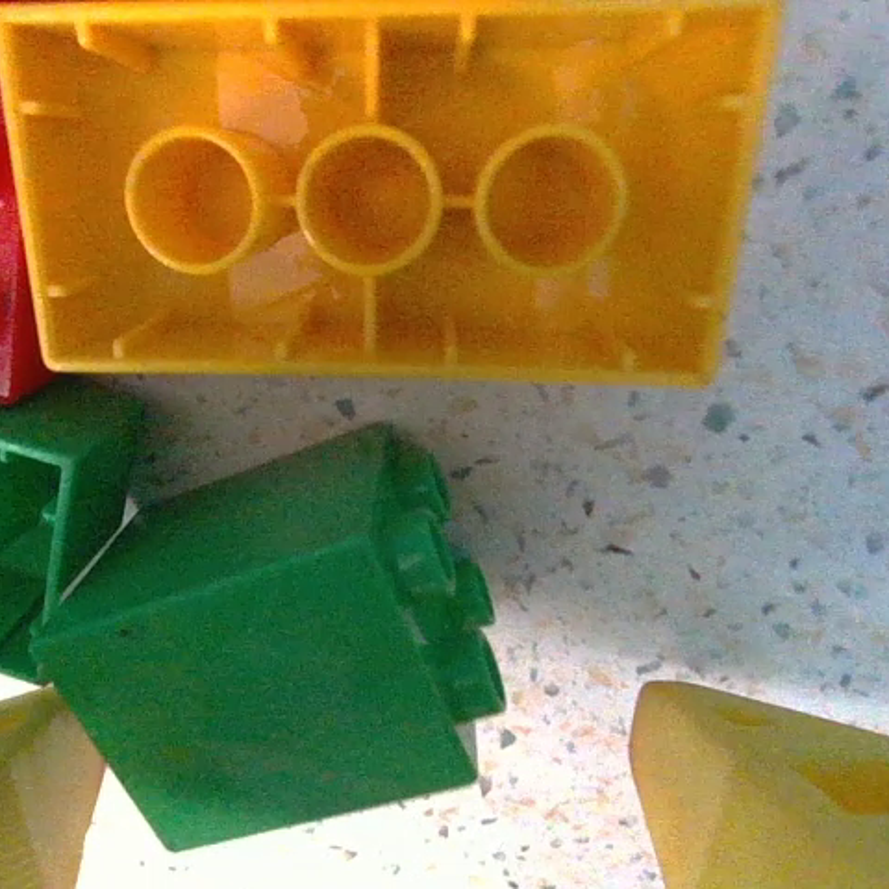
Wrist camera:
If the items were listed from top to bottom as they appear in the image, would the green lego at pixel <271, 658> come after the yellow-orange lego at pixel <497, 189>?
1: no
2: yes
2
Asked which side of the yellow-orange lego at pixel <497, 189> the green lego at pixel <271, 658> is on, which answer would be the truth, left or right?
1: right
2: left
2
